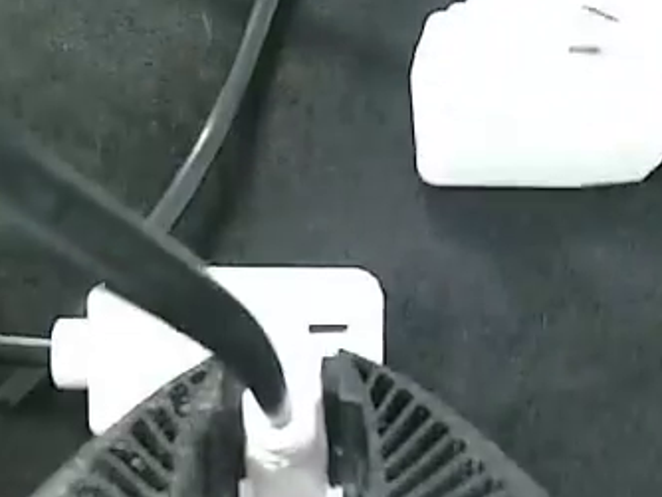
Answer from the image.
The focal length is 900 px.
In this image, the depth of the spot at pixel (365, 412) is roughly 5 inches.
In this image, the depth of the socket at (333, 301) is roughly 6 inches.
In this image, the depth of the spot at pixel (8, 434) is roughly 6 inches.
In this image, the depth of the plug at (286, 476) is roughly 5 inches.
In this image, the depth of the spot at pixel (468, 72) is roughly 6 inches.
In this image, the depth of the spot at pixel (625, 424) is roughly 7 inches.
